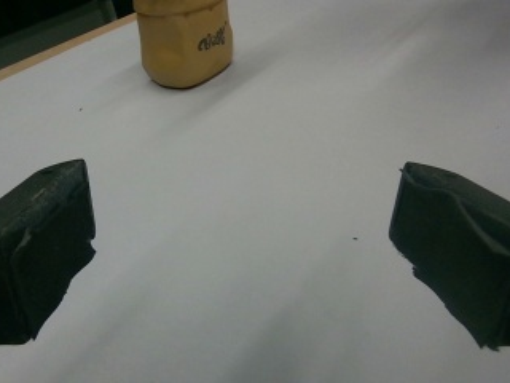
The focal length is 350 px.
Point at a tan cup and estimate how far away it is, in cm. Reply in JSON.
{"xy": [187, 40], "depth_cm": 27.1}
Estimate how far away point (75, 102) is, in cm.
31.1
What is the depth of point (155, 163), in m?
0.229
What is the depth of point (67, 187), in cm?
8.4
